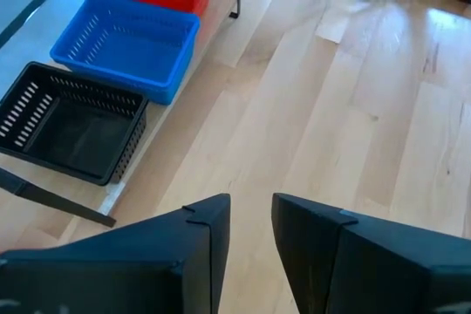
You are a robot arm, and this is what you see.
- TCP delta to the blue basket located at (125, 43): 158 mm left, 76 mm up, 347 mm forward
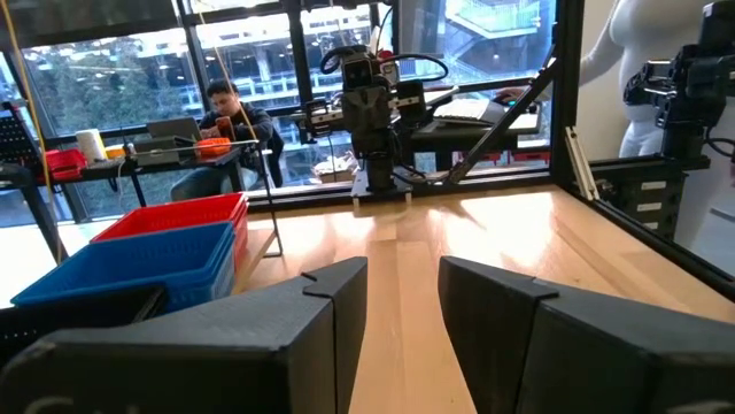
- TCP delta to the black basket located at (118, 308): 236 mm left, 139 mm down, 183 mm forward
